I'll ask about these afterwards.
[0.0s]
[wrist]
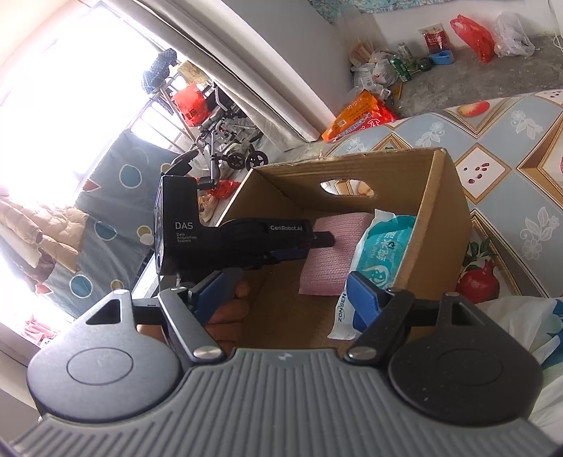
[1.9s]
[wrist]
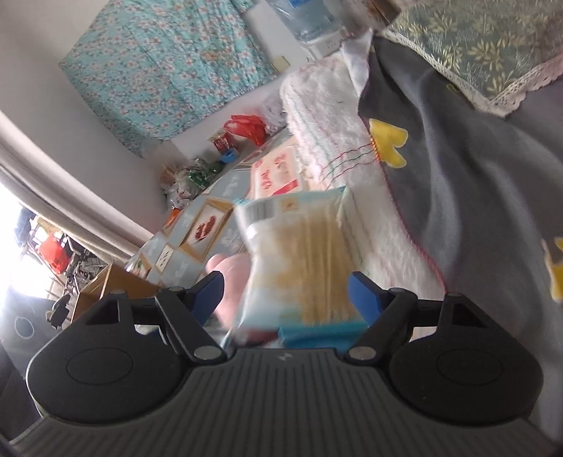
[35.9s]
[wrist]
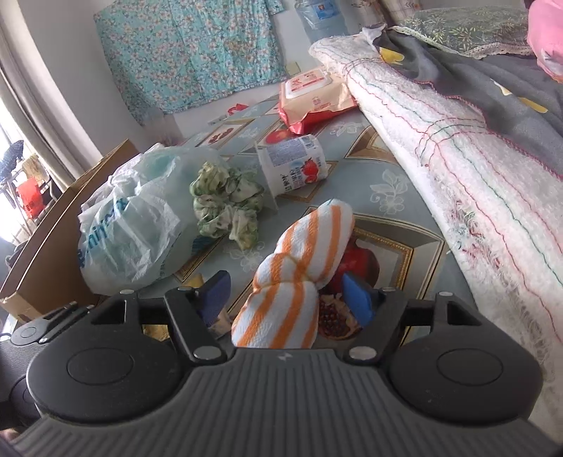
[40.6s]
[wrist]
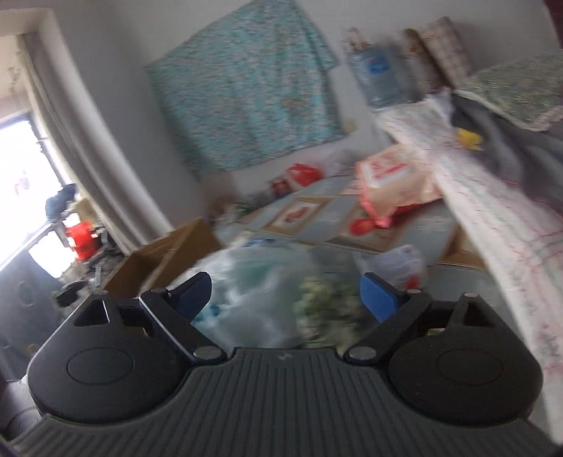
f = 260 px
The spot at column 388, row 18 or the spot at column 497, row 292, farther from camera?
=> the spot at column 388, row 18
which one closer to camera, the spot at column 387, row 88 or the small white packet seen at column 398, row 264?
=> the small white packet seen at column 398, row 264
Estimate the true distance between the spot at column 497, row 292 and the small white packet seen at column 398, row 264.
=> 11cm
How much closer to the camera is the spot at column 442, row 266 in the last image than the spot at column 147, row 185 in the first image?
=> 188cm
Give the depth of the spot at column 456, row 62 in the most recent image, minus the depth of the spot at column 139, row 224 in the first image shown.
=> -89cm
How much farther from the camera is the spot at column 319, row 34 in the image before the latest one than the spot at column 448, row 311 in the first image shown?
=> 124cm
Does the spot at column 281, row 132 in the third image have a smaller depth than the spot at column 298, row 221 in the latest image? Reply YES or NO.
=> YES
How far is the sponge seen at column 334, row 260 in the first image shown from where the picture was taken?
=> 31cm
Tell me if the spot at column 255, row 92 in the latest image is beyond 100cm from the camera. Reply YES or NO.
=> YES
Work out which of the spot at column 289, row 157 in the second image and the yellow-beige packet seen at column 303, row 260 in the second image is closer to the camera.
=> the yellow-beige packet seen at column 303, row 260 in the second image
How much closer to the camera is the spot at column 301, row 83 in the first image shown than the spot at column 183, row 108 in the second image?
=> 32cm
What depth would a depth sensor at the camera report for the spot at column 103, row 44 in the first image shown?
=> 187cm
